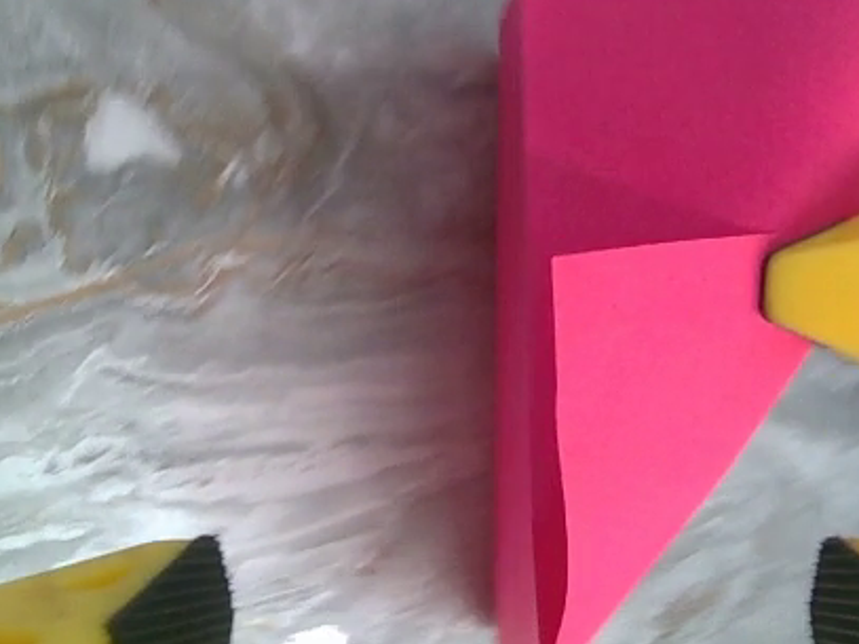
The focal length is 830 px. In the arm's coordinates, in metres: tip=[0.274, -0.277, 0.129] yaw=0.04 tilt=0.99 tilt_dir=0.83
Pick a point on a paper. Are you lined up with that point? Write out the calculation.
Paper: at (667, 188)
Where the gripper would land if lowered vertically: (106, 513)
Error right in the picture ~ 0.076 m
Error up in the picture ~ 0.069 m
Picture right, in the arm's axes = (cos(yaw), sin(yaw)) = (cos(0.04), sin(0.04)) = (0.999, 0.040)
Picture up, in the arm's axes = (-sin(yaw), cos(yaw)) = (-0.040, 0.999)
Move = error right * picture right + error up * picture up = 0.076 * (0.999, 0.040) + 0.069 * (-0.040, 0.999) = (0.073, 0.072) m
Target = tip + move = (0.274, -0.277) + (0.073, 0.072) = (0.347, -0.205) m
Distance to move = sqrt(0.073**2 + 0.072**2) = 0.103 m
Lined up (within 0.02 m)? 0.103 >= 0.02, so no
